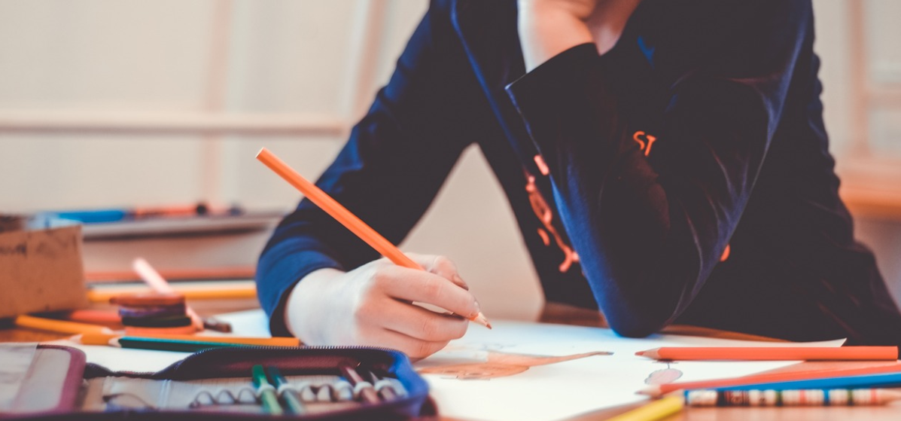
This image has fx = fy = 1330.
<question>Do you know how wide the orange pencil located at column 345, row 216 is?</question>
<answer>0.8cm</answer>
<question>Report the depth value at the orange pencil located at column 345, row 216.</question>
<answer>71.6cm</answer>
